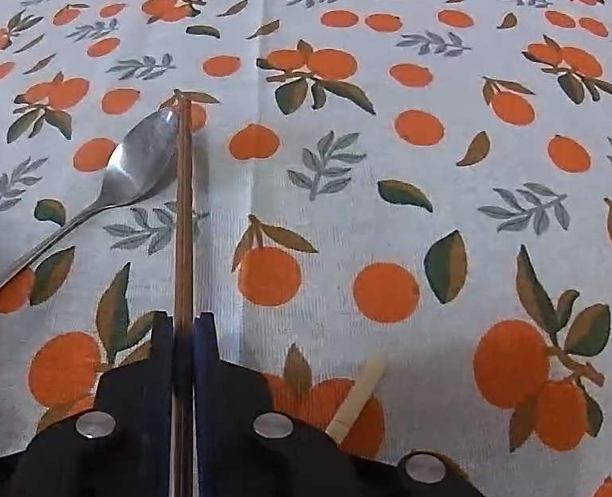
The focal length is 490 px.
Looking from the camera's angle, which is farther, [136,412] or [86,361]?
[86,361]

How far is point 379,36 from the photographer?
23.6cm

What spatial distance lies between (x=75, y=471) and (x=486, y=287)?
12.9cm

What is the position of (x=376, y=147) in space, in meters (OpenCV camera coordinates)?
(0.029, -0.039, 0.189)

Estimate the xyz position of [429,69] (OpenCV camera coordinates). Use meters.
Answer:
(0.062, -0.082, 0.218)

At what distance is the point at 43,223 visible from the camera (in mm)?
173

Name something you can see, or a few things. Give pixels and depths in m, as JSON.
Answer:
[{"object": "spoon", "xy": [138, 159], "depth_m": 0.178}, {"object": "dark brown chopstick", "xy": [183, 222], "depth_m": 0.152}, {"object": "pale chopstick", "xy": [356, 405], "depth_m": 0.130}]

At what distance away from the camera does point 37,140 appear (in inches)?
8.05

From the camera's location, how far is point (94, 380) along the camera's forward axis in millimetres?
136

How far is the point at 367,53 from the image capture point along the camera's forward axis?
22.7 centimetres

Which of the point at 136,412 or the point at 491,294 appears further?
the point at 491,294

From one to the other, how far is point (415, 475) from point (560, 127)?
0.577 feet

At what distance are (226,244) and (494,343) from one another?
0.094m

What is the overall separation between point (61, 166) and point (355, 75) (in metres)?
0.140

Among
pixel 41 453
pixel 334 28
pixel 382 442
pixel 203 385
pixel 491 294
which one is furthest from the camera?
pixel 334 28

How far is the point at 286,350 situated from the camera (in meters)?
0.142

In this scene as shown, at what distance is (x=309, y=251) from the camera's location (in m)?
0.162

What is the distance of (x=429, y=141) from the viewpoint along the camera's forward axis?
19.0 cm
